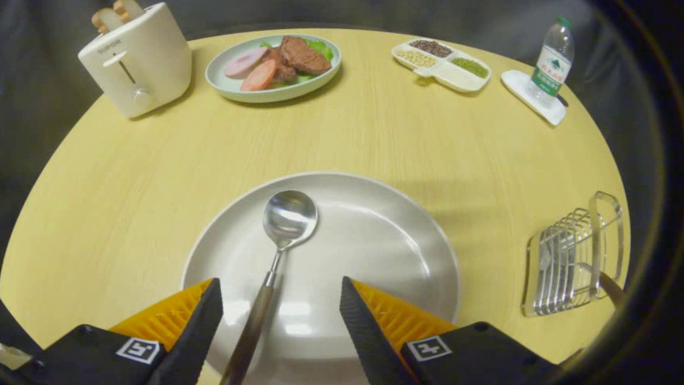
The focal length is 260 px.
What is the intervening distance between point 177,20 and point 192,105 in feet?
1.642

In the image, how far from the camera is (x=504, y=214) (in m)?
0.243

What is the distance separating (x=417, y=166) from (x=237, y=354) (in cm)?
25.9

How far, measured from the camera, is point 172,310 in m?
0.090

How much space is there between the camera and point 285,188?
230 millimetres

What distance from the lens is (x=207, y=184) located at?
257mm

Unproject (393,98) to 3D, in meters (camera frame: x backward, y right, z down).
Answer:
(-0.334, 0.077, -0.147)

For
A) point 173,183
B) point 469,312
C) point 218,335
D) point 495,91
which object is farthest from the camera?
point 495,91

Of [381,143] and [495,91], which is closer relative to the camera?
[381,143]

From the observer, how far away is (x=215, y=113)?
31.8 cm

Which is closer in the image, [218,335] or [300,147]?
[218,335]

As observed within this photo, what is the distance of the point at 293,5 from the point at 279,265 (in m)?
0.668

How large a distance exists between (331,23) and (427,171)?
1.775 ft

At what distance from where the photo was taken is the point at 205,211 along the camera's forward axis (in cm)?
23.9

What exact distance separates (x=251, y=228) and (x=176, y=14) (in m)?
0.764

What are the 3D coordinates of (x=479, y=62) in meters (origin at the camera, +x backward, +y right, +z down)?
(-0.391, 0.287, -0.279)

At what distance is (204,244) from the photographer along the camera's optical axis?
0.190m

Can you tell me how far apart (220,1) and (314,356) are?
0.830m

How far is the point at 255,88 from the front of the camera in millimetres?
308

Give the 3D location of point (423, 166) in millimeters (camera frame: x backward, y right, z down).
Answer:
(-273, 90, -32)

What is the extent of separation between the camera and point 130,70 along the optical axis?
234 millimetres

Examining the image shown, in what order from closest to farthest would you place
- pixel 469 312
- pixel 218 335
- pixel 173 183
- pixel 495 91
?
pixel 218 335 < pixel 469 312 < pixel 173 183 < pixel 495 91

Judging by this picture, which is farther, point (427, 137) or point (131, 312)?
point (427, 137)
